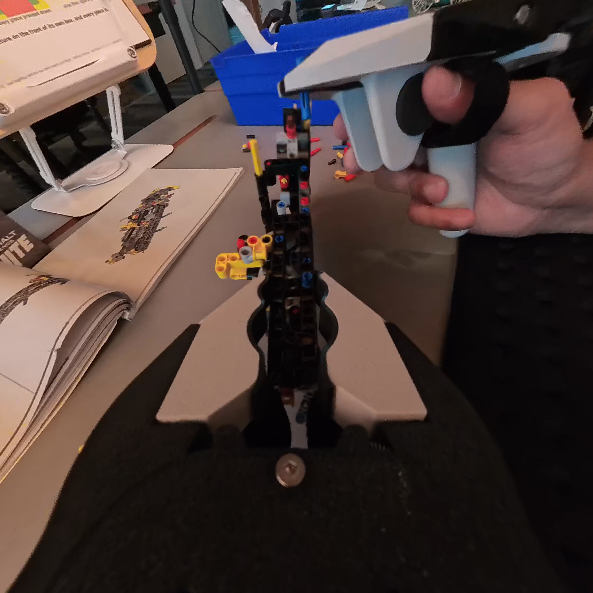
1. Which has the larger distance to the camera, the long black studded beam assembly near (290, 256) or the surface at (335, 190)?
It would be the surface at (335, 190).
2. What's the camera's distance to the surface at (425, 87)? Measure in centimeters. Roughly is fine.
I'd say 12 centimeters.
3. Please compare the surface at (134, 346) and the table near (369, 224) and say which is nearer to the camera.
The surface at (134, 346), by the look of it.
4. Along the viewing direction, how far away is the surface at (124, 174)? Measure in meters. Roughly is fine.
Roughly 0.44 meters from the viewpoint.
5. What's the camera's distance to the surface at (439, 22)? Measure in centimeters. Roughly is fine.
The surface at (439, 22) sits about 10 centimeters away.
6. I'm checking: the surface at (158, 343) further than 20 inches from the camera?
nope
